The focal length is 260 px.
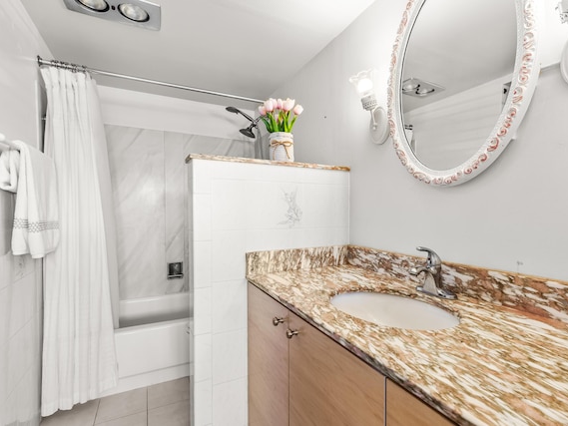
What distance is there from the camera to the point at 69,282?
1.53 m

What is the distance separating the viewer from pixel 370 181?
1.38 m

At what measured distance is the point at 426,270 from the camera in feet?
3.18

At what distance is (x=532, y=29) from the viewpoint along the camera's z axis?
0.75 m

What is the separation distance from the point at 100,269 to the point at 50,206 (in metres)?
0.46

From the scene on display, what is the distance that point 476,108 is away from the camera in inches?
35.4

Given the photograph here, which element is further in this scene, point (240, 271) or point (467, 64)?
point (240, 271)

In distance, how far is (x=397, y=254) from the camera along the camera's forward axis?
1.19 m

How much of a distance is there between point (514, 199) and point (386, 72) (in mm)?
815

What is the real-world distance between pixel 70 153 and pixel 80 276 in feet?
2.43

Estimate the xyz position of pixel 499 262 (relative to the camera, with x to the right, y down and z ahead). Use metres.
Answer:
(0.71, 0.16, 0.86)

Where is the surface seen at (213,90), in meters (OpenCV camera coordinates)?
(-0.64, -1.11, 2.39)

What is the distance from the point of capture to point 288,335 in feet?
2.93

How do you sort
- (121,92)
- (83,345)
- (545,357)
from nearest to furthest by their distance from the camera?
(545,357)
(83,345)
(121,92)

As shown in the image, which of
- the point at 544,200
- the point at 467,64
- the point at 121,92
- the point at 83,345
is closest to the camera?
the point at 544,200

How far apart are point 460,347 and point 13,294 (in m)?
1.73

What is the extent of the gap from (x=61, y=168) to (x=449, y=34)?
2.05 m

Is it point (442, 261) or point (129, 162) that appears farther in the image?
point (129, 162)

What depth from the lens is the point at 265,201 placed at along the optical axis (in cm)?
131

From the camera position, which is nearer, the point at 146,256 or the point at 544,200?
the point at 544,200

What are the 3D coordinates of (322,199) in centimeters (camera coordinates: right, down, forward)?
(22, -8, 146)

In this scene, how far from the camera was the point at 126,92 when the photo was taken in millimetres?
2360

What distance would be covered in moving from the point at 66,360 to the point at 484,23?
2505 millimetres
